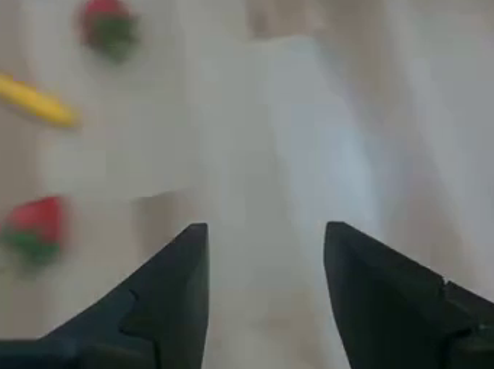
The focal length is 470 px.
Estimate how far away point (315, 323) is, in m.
0.245
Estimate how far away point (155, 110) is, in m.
0.280
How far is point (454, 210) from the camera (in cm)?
25.4
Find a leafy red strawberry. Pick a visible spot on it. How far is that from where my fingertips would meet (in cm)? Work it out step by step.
Where the fingertips would meet: at (269, 239), depth ~ 10.9 cm
Leafy red strawberry: at (107, 18), depth ~ 26.5 cm
Ahead = object depth - fingertip depth = 26.5 - 10.9 = 15.6 cm
Right of the fingertips ~ -7.6 cm
Down from the fingertips ~ -9.8 cm
Total distance = sqrt(ahead**2 + right**2 + down**2) = sqrt(15.6**2 + (-7.6)**2 + (-9.8)**2) = 19.9 cm
